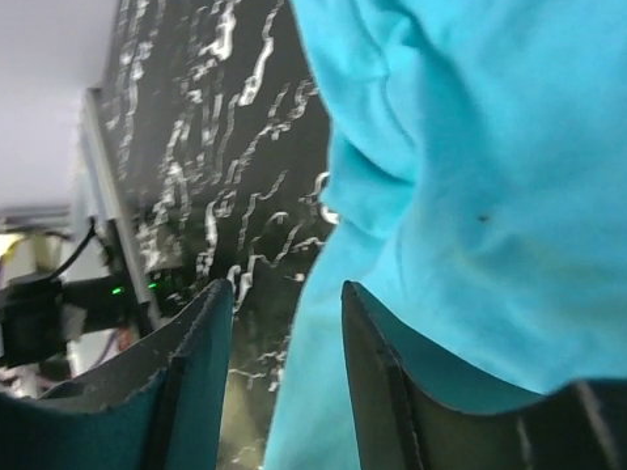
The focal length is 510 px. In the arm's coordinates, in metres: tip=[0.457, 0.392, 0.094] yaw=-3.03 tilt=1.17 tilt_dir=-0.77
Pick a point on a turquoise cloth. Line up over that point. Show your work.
Turquoise cloth: at (505, 49)
Where the gripper would land: (407, 268)
Offset right in the image ≈ 0.026 m
Offset up in the image ≈ 0.070 m
Image right, in the arm's axes = (cos(yaw), sin(yaw)) = (cos(-3.03), sin(-3.03)) = (-0.994, -0.111)
Image up, in the arm's axes = (-sin(yaw), cos(yaw)) = (0.111, -0.994)
Move = offset right × image right + offset up × image up = 0.026 × (-0.994, -0.111) + 0.070 × (0.111, -0.994) = (-0.018, -0.072) m
Goal = tip + move = (0.457, 0.392) + (-0.018, -0.072) = (0.439, 0.320) m
Length of the move = √((-0.018)² + (-0.072)²) = 0.074 m
Lined up before the move (within 0.02 m)? 0.074 ≥ 0.02, so no
